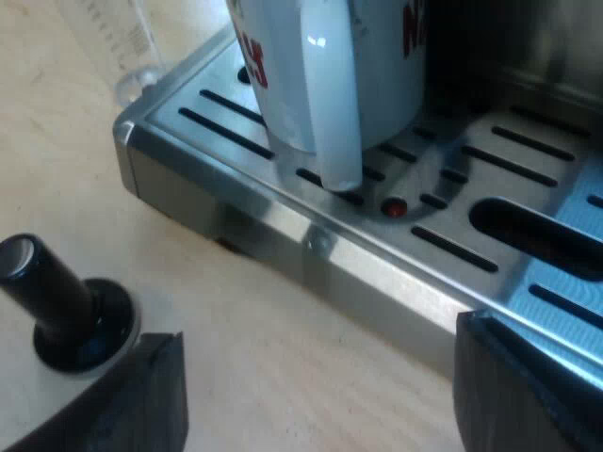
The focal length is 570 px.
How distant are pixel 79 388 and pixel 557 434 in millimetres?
241

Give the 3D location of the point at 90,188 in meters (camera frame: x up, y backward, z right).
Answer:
(0.028, -0.341, -0.129)

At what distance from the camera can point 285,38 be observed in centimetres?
20.6

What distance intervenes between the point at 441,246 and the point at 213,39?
178 millimetres

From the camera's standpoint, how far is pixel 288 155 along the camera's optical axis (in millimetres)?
260

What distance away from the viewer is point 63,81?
1.326 ft

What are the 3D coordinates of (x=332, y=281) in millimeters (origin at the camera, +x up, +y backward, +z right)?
(-20, -252, 10)

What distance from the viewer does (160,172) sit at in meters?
0.288

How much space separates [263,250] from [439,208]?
0.086 metres

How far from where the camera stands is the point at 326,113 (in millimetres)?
189

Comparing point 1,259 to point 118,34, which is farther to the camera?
point 118,34

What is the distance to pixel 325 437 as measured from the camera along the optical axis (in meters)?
0.239

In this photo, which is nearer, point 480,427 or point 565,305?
point 480,427

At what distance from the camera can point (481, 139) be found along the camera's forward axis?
250mm

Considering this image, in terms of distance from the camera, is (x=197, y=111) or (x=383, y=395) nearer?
(x=383, y=395)

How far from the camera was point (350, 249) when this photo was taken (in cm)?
23.4

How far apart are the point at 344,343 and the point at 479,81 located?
5.40 inches

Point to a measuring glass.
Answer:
[118, 47]

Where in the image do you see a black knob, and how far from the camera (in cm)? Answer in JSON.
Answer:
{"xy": [56, 301], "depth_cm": 25.7}
